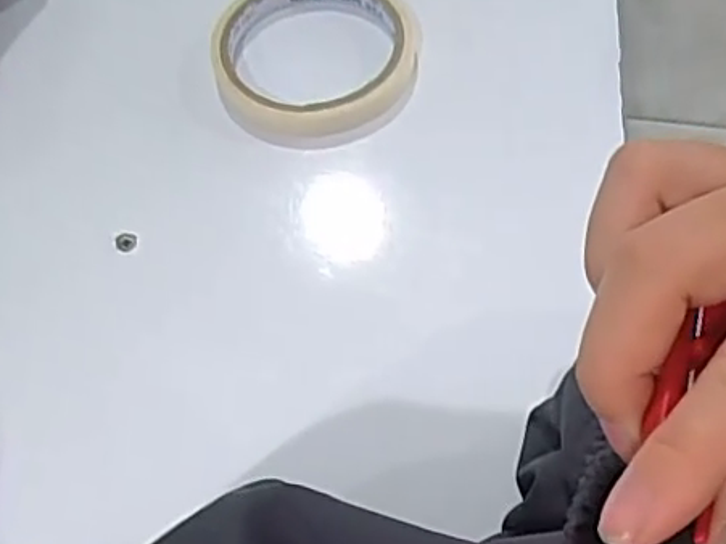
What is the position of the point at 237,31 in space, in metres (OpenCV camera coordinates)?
(-0.059, -0.114, 0.441)

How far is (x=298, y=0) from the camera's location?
45.5 cm

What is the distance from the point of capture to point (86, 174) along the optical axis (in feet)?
1.375

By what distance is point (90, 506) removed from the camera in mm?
350

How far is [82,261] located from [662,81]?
1.217 m

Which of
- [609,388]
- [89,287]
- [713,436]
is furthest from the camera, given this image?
[89,287]

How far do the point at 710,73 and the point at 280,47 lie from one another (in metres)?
1.131

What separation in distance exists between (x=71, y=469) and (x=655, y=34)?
1.316 meters

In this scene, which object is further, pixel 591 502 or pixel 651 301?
pixel 591 502

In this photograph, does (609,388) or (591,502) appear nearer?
(609,388)

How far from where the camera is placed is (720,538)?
6.99 inches

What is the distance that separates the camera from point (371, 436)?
13.69 inches

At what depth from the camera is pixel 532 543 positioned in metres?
0.254

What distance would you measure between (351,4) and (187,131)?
0.102 m

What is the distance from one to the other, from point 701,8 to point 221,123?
1.248 m

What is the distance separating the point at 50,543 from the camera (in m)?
0.343

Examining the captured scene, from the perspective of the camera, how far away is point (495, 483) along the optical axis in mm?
326

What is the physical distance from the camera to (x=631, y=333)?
0.611 feet

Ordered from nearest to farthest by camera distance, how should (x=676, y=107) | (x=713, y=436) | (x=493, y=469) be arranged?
(x=713, y=436) < (x=493, y=469) < (x=676, y=107)

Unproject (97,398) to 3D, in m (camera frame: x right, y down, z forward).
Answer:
(-0.105, 0.050, 0.371)

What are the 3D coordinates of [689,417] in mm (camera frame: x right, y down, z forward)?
(63, 28, 171)

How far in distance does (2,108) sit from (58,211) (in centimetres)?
6.8

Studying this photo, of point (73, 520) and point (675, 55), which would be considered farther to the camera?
point (675, 55)
